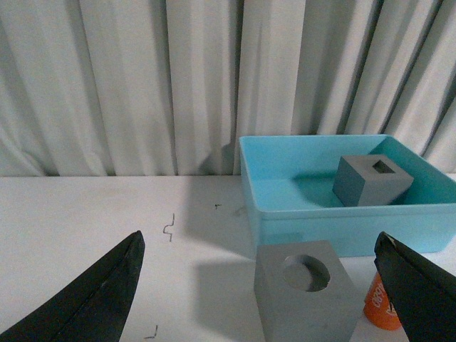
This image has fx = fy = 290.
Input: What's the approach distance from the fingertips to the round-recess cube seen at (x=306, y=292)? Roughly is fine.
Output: 0.11 m in the pointing direction.
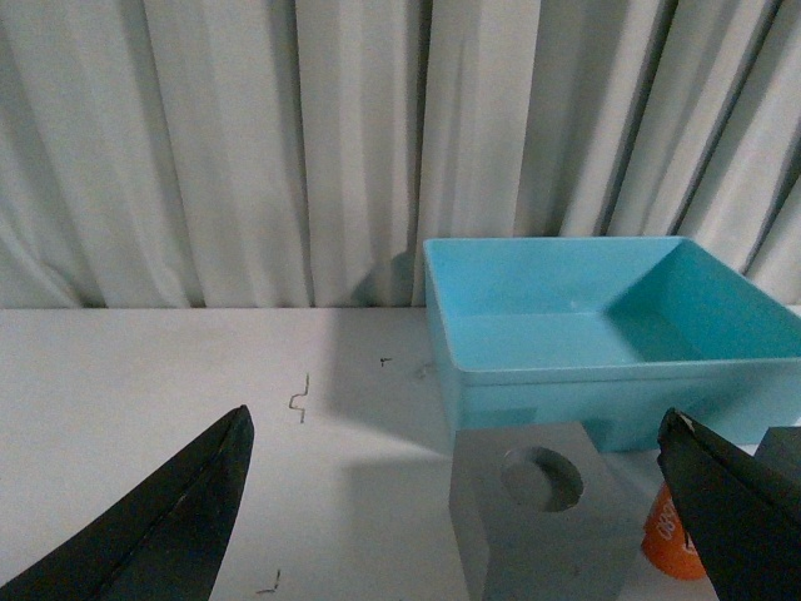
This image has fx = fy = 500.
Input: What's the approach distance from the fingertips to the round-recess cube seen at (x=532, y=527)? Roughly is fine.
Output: 0.10 m in the pointing direction.
